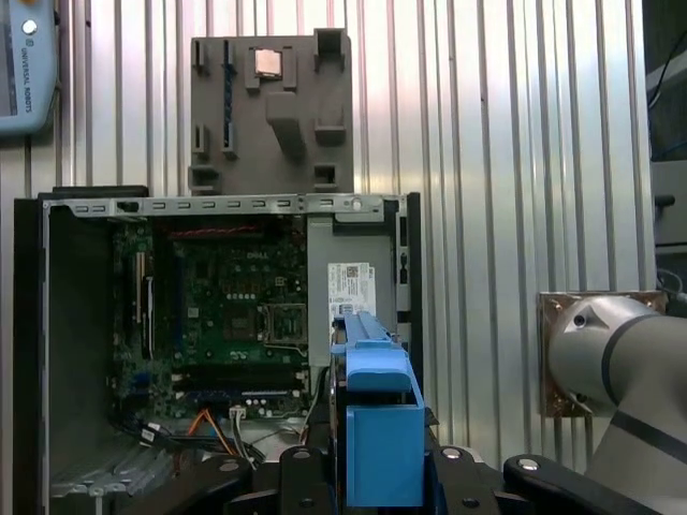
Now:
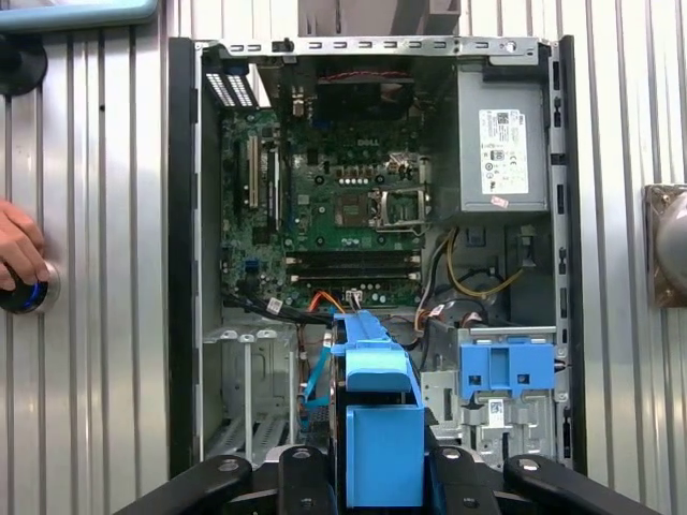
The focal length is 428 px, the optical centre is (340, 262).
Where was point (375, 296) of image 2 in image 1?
[261, 411]
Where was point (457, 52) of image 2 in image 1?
[302, 209]
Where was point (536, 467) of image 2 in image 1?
on the gripper
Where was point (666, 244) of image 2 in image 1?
[554, 352]
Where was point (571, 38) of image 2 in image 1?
[417, 194]
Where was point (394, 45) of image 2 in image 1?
[238, 205]
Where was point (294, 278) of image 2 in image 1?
[180, 395]
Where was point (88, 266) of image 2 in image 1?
out of view
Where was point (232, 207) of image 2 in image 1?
[122, 321]
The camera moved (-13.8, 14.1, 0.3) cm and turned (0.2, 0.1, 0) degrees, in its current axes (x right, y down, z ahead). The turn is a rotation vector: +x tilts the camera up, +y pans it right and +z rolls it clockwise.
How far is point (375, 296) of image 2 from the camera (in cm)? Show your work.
Same point in image 1: (261, 411)
Lens distortion: small
Without the rotation = (261, 411) rotated by (-0.2, -0.1, 0) degrees = (260, 413)
Disparity in y = 413 - 296 = 117 px
Pixels from centre = 413 - 262 = 151 px
Depth = (focal length * move down - pixels from centre * move ahead) / disparity = (428 * 14.1 - 151 * 0.3) / 117 = (6034.8 - 45.3) / 117 = 5989.5 / 117 = 51.2 cm
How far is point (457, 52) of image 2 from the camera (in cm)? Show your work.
Same point in image 1: (302, 209)
Lens distortion: small
Without the rotation = (302, 209) rotated by (-0.2, -0.1, 0) degrees = (301, 211)
Disparity in y = 211 - 52 = 159 px
Pixels from centre = 211 - 262 = -51 px
Depth = (focal length * move down - pixels from centre * move ahead) / disparity = (428 * 14.1 - (-51) * 0.3) / 159 = (6034.8 - (-15.3)) / 159 = 6050.1 / 159 = 38.1 cm
